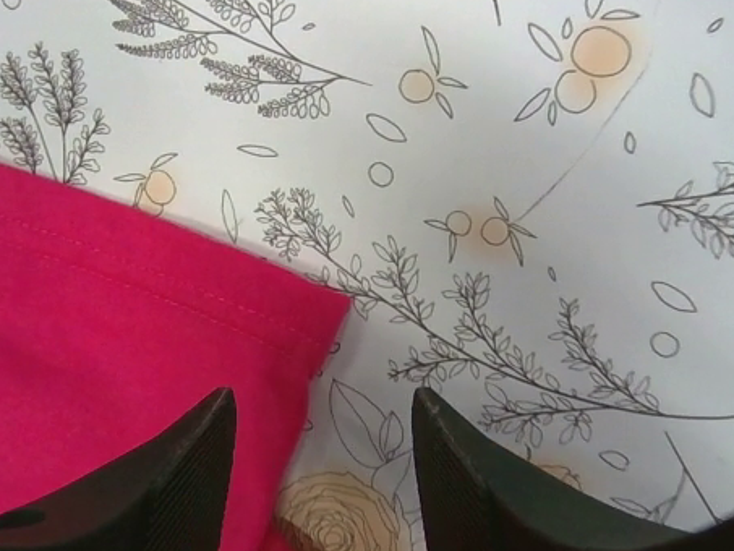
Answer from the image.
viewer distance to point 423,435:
13 centimeters
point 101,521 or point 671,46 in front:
point 101,521
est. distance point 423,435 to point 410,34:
10 centimeters
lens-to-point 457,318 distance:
16 centimeters
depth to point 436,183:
16 centimeters
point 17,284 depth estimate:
18 centimeters
